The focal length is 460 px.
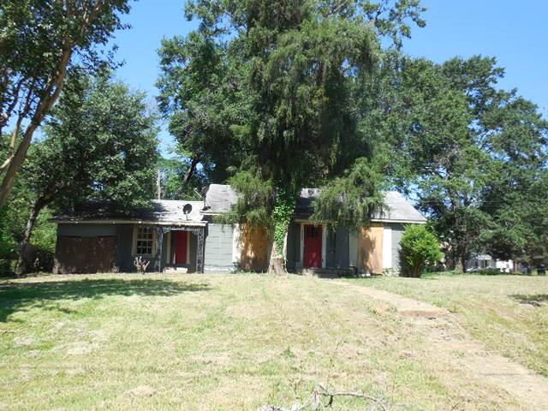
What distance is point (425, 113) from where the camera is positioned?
32.9 metres

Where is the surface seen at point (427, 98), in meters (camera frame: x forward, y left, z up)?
(34.44, -11.43, 7.93)

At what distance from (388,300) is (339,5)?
16637 mm

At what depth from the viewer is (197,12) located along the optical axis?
27.4m

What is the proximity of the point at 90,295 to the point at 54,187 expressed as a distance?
12183 millimetres

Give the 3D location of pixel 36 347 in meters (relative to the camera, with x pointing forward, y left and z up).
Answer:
(7.76, 3.98, -2.37)

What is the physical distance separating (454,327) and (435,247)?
1271 centimetres

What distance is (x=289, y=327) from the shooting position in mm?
9039

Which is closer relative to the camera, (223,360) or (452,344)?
(223,360)

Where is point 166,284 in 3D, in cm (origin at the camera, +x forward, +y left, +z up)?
(1446, 336, -247)

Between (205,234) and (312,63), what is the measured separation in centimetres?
905

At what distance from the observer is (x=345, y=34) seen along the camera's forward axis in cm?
1838

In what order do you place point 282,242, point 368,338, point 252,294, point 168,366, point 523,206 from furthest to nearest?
1. point 523,206
2. point 282,242
3. point 252,294
4. point 368,338
5. point 168,366

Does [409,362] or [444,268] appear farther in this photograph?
[444,268]

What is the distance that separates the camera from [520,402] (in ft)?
19.9

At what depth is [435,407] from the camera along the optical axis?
18.6ft

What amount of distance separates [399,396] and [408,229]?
683 inches

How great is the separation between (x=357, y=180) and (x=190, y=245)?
30.0 ft

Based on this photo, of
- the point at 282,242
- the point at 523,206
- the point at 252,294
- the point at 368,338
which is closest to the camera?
the point at 368,338

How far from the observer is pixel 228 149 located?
102 ft

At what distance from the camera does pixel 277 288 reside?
1382 cm

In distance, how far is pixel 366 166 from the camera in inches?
750

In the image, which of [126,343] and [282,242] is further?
[282,242]
